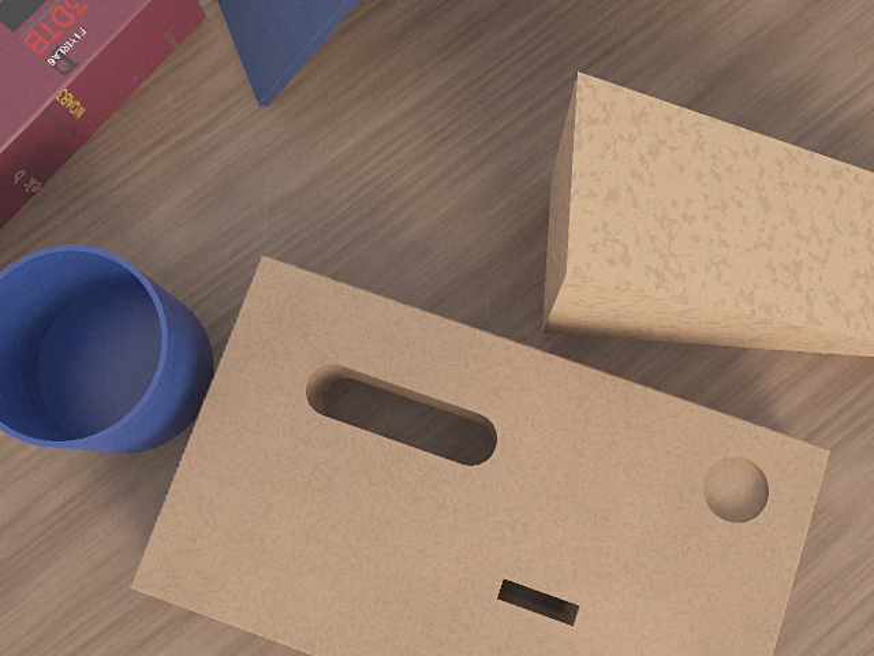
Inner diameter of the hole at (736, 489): 1.7 cm
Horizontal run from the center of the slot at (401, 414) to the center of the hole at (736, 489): 9.1 cm
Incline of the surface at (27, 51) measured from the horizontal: 0 degrees
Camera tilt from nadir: 10 degrees
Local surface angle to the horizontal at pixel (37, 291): 89 degrees
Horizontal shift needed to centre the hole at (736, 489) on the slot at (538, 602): 6.0 cm
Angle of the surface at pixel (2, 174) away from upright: 0 degrees
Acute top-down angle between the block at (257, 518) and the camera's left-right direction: 20 degrees
